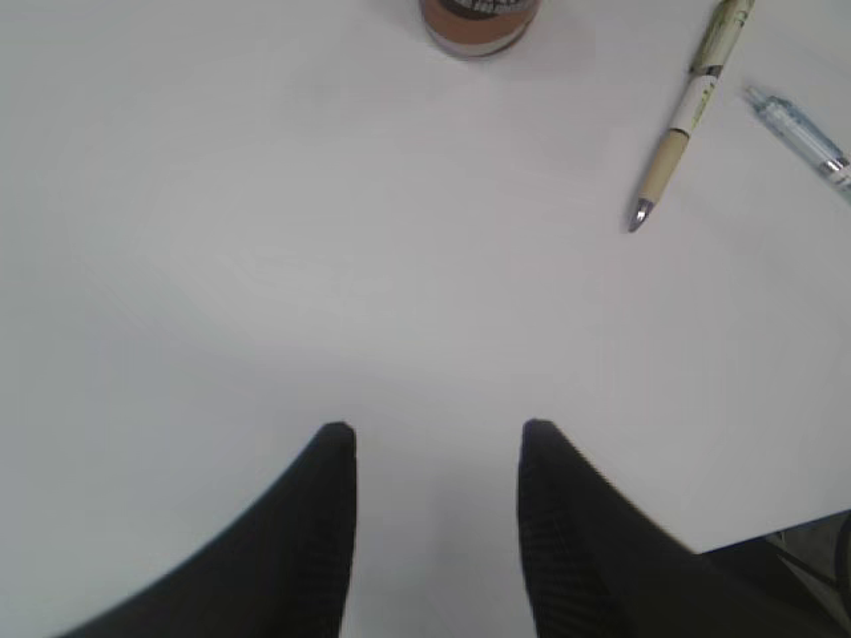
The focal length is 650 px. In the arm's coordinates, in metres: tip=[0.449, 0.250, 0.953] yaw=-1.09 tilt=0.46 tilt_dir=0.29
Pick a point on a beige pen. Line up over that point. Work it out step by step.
Beige pen: pixel (708, 52)
Spot straight below the gripper: (394, 397)
Offset right in the image ≈ 0.157 m
Offset up in the image ≈ 0.174 m
Image right, in the arm's axes = (cos(yaw), sin(yaw)) = (cos(-1.09), sin(-1.09)) = (0.462, -0.887)
Image up, in the arm's axes = (-sin(yaw), cos(yaw)) = (0.887, 0.462)
Move = offset right × image right + offset up × image up = 0.157 × (0.462, -0.887) + 0.174 × (0.887, 0.462) = (0.227, -0.059) m
New position = tip + move = (0.449, 0.250) + (0.227, -0.059) = (0.676, 0.191) m
Distance to move = √(0.227² + (-0.059)²) = 0.235 m
Lined up to begin with (within 0.02 m)? 0.235 ≥ 0.02, so no
